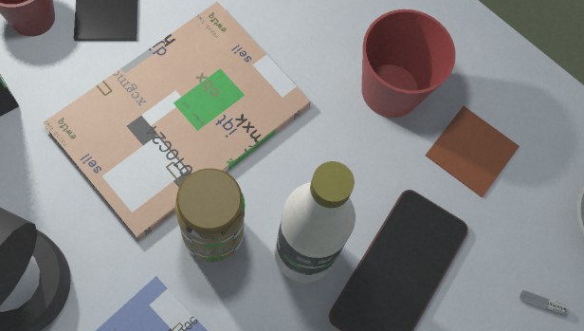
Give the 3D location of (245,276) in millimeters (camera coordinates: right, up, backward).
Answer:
(-46, -108, -740)

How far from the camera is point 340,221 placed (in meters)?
0.589

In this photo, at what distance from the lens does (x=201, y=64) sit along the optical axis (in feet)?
2.611

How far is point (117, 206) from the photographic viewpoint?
29.12 inches

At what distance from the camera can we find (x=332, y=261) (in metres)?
0.677

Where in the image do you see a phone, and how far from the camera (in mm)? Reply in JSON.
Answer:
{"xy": [398, 275], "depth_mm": 743}

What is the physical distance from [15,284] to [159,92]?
0.264 meters

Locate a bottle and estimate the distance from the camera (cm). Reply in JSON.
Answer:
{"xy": [316, 224], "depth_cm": 58.4}

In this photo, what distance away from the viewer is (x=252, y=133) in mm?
775

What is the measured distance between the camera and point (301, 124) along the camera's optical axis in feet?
2.615

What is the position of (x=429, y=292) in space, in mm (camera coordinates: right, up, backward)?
(135, -124, -740)

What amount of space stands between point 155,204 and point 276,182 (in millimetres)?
124

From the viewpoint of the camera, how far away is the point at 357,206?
772 millimetres

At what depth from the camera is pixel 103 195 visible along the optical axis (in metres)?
0.742

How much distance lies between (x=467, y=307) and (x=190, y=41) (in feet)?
1.299
